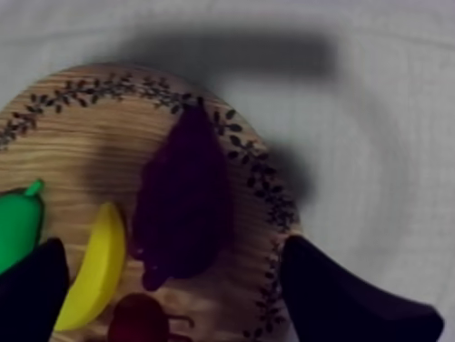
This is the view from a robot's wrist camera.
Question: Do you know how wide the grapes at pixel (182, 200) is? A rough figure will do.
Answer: My estimate is 60 mm.

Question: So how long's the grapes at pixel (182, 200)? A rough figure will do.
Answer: around 98 mm

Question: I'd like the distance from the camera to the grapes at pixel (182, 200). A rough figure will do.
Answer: It's about 214 mm away.

